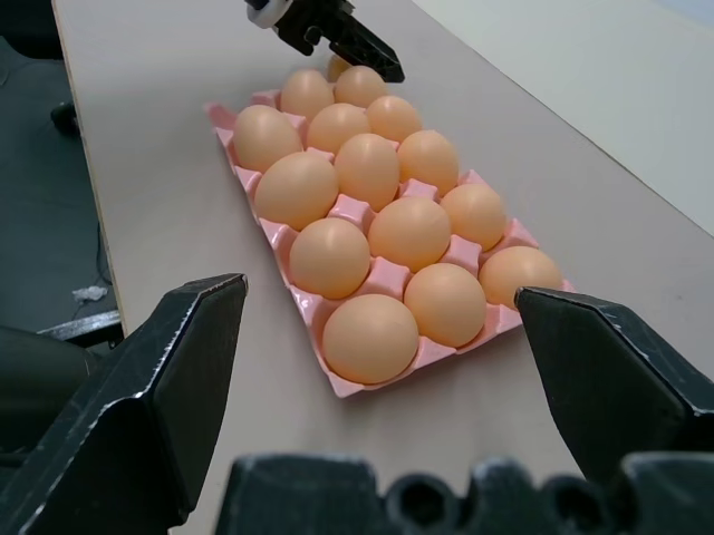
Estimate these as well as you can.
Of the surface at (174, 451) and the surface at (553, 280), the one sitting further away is the surface at (553, 280).
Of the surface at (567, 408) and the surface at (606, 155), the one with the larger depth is the surface at (606, 155).
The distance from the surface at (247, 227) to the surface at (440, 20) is 0.410 m.
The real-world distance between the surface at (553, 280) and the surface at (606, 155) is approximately 0.205 m.
